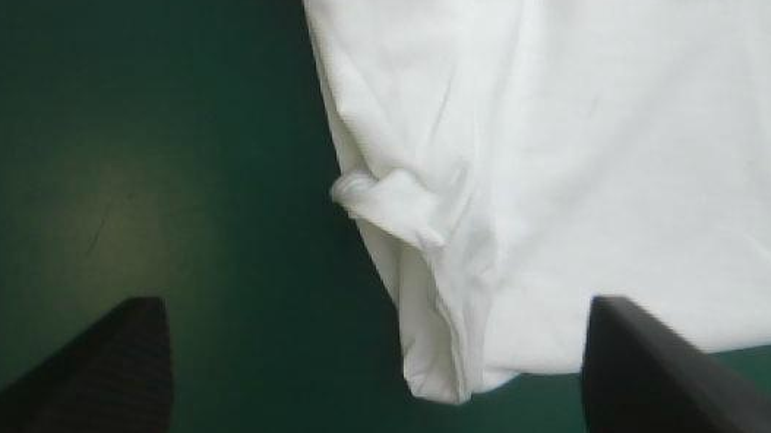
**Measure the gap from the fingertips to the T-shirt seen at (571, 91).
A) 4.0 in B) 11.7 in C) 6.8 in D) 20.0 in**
C

